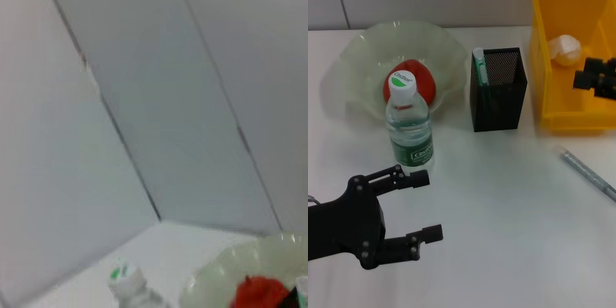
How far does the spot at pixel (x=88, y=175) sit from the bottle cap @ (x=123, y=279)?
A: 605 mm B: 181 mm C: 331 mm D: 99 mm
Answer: A
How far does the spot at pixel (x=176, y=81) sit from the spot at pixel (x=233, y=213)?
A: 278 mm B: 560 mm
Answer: A
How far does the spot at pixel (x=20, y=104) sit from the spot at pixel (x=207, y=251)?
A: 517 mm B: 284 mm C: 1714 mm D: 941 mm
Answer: A
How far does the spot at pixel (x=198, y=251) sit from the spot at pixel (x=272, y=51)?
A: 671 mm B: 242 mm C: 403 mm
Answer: C
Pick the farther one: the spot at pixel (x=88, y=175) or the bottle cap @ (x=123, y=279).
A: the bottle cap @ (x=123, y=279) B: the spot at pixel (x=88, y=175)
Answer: B
